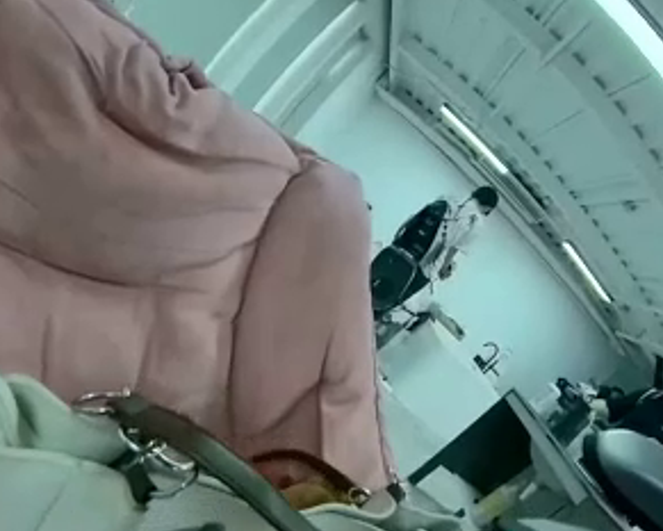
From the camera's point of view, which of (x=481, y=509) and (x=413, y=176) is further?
(x=413, y=176)

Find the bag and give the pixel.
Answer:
(67, 488)

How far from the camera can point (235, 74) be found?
2607 millimetres

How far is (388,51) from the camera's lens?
4.463m

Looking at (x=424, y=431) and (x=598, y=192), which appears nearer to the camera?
(x=424, y=431)

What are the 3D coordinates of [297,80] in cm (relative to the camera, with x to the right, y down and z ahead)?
(-35.9, -189.6, 351.1)

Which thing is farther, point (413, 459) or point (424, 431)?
point (424, 431)

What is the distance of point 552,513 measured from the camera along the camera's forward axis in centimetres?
82.5

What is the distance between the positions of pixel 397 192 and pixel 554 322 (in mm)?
2963

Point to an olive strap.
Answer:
(295, 523)

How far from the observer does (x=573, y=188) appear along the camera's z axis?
12.025 feet

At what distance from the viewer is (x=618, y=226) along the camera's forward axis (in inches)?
129.85

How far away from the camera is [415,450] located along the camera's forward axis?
6.224 feet

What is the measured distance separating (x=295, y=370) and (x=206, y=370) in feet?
0.353

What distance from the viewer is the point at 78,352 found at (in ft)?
0.946

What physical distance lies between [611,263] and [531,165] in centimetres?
168.0

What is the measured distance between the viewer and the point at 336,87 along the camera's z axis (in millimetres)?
4140

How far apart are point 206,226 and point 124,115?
137mm

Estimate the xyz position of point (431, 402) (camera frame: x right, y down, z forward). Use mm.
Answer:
(761, 1014, 2371)
